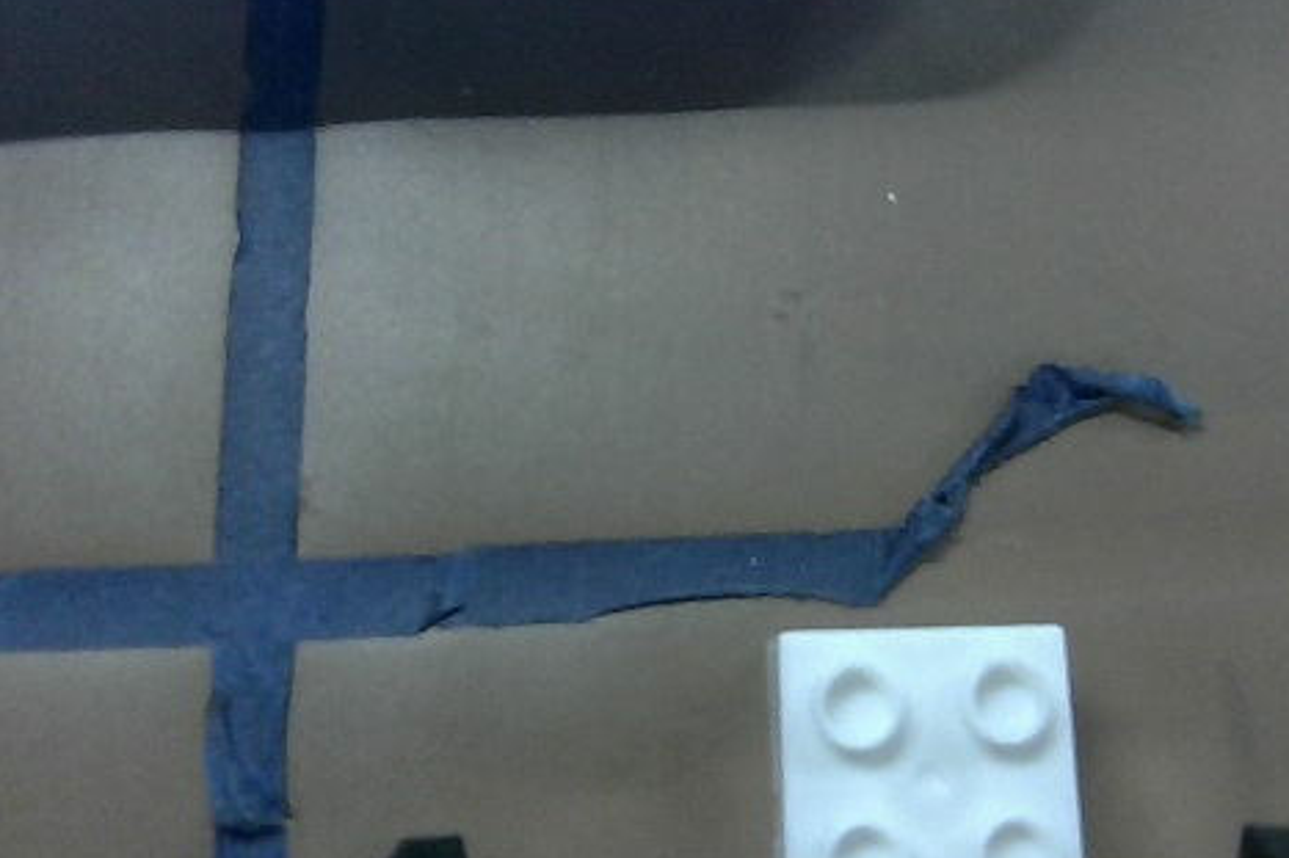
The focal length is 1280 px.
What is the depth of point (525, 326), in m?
0.169
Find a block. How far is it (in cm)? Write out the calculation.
Position in the image: (926, 746)
Edge pixels: (781, 788), (1074, 777)
Size in pixels = sqrt((1074 - 781)^2 + (788 - 777)^2) = 293 px
Real size ≈ 3.2 cm
Depth = focal length * real size / size in pixels = 1280 * 3.2 / 293 = 14.0 cm
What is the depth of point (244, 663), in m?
0.157
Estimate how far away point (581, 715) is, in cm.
15.7
